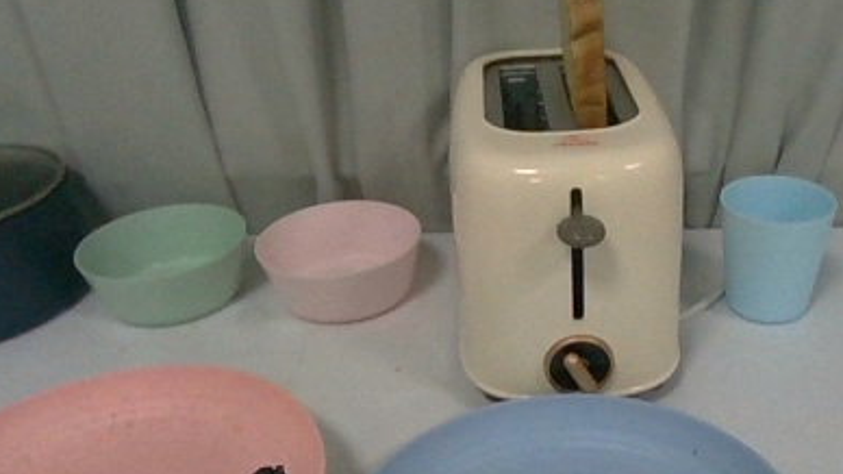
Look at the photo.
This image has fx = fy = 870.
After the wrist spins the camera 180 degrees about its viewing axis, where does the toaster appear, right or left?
Left
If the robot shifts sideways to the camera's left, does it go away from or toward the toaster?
Away from
